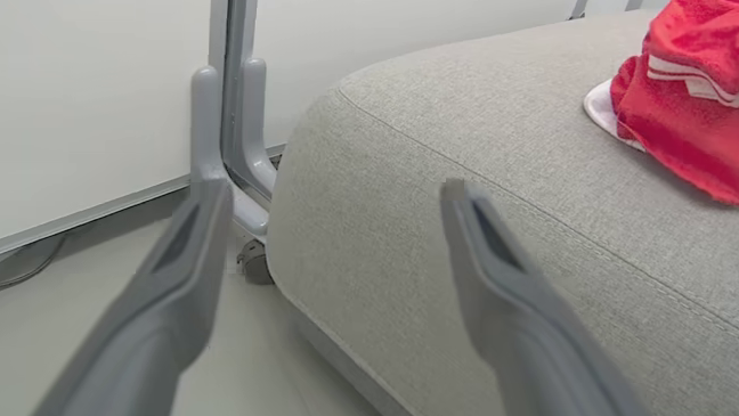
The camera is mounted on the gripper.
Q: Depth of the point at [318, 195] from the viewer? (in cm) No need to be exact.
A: Roughly 50 cm from the viewpoint.
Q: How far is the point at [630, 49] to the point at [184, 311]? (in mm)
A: My estimate is 673 mm.
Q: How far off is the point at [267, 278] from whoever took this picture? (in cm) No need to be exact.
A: Roughly 75 cm from the viewpoint.
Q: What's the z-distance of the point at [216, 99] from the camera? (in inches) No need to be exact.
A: Roughly 30 in from the viewpoint.
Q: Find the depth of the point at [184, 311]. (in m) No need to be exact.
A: Close to 0.08 m.
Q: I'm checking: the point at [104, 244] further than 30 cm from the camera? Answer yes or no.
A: yes
